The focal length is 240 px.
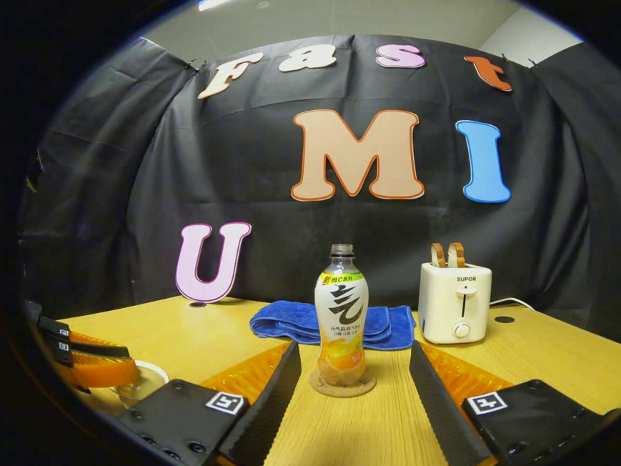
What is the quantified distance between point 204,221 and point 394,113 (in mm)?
718

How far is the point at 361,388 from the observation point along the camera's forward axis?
0.224 metres

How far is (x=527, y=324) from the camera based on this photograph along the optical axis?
0.299 meters

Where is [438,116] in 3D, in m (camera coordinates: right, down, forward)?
(0.375, -0.434, 0.551)

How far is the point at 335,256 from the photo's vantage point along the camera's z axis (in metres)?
0.257

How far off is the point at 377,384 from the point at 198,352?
308 millimetres

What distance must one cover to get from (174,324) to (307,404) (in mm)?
416

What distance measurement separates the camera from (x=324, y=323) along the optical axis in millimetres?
235

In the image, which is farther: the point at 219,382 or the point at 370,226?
the point at 370,226

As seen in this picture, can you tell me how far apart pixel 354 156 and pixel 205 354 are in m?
0.637

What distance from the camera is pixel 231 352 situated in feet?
1.099

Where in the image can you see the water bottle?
(341,312)

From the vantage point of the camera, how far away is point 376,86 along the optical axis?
2.040 feet

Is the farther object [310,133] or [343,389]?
[310,133]

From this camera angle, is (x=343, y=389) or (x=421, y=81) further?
(x=421, y=81)

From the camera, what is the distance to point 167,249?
698mm

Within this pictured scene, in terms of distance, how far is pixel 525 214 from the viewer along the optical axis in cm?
43.9

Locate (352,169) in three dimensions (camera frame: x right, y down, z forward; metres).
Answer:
(0.110, -0.200, 0.602)
